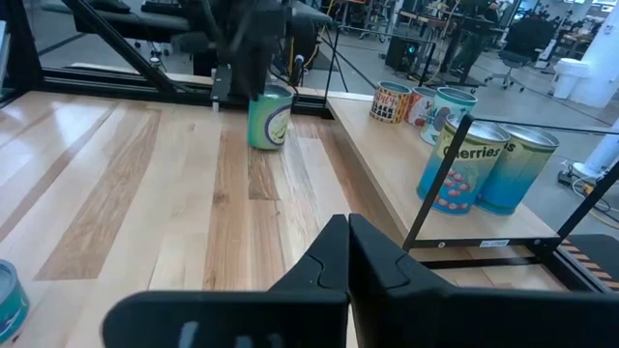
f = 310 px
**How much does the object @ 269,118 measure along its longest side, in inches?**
4.2

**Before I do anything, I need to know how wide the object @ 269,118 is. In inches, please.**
2.6

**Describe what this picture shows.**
A black robot gripper is in front of a wooden table with a green-and-white can on it, beside a wooden shelf holding several more cans, with office chairs and equipment in the background.

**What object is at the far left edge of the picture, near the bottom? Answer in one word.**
Can

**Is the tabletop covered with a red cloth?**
No, the tabletop is bare wood.

